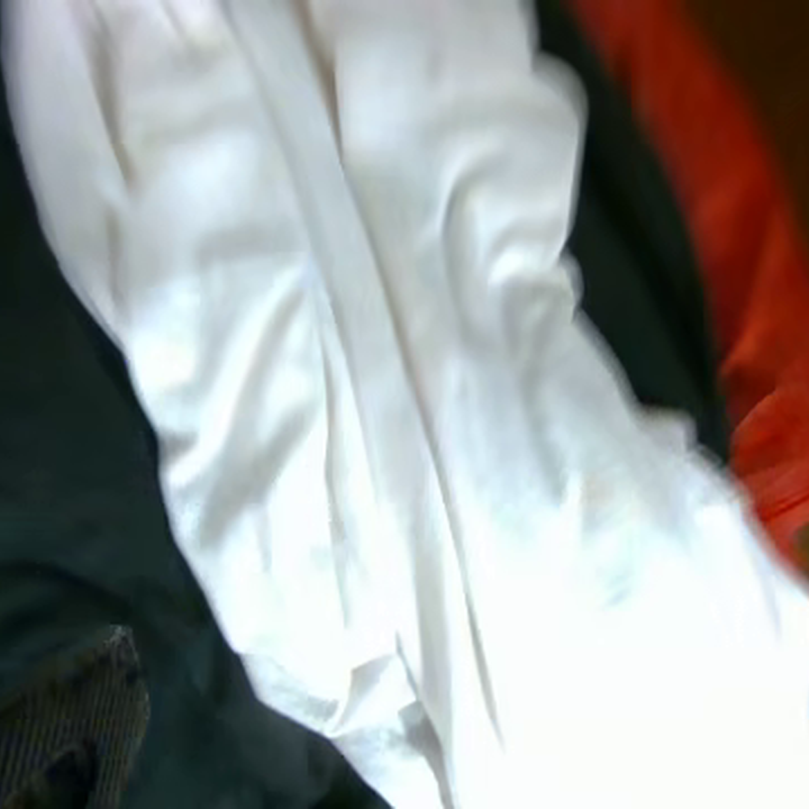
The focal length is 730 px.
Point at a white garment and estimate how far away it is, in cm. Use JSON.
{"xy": [504, 598], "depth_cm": 18.7}
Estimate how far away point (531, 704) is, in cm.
19.4
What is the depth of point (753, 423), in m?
0.254
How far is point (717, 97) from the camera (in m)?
0.263
